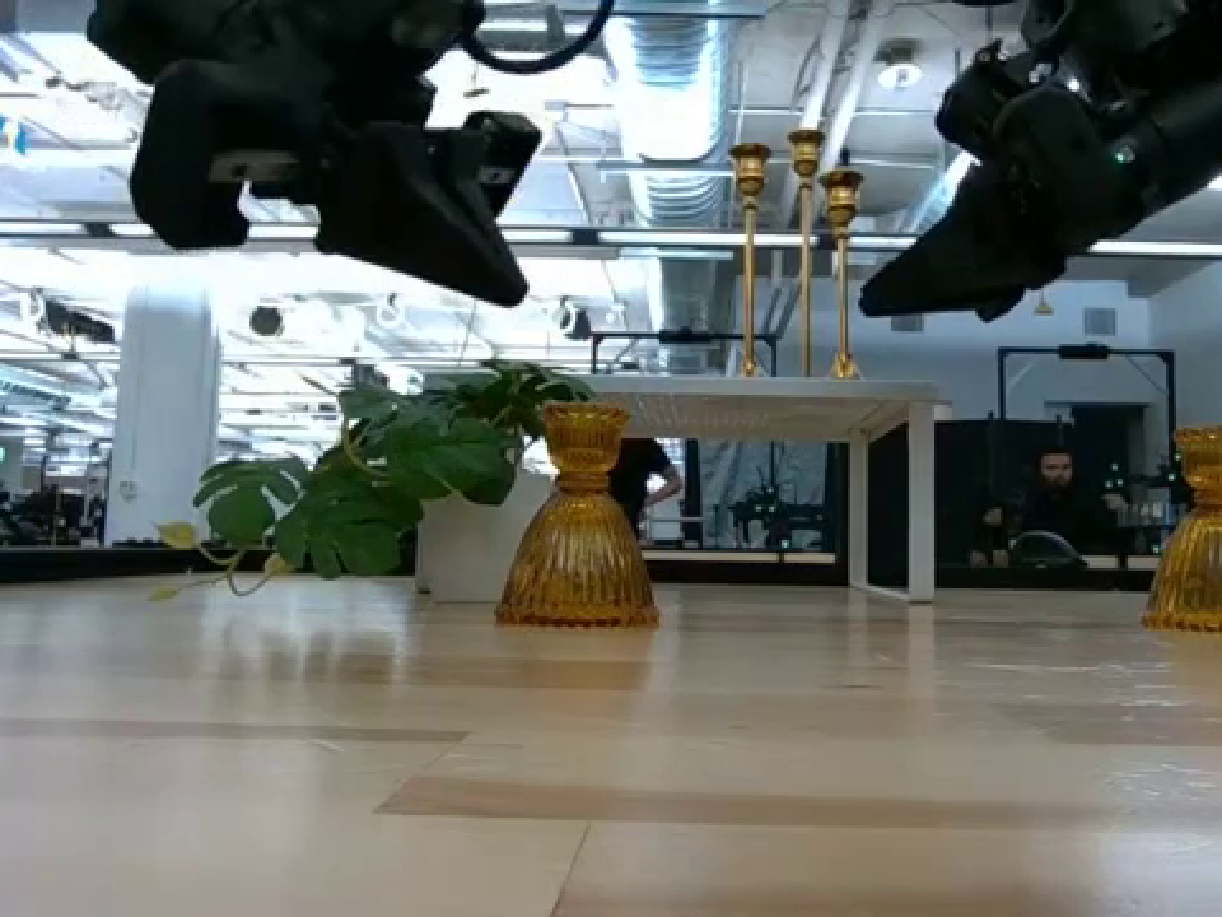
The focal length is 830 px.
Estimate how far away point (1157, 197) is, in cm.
40.0
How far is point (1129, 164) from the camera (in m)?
0.399
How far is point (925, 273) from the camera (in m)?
0.413
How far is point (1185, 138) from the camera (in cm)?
39.7
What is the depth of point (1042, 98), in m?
0.342
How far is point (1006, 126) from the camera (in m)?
0.357
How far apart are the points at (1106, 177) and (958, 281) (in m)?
0.084
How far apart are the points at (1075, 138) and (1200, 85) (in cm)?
11.9
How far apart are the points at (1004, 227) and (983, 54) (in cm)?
9.1
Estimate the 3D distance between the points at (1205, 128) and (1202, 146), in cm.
0.8
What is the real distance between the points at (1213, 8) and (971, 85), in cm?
12.1
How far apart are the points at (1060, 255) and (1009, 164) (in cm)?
5.3
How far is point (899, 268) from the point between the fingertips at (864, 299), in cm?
2.7
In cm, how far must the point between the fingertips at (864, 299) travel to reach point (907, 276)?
2.9
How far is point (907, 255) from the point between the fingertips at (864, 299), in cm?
3.3
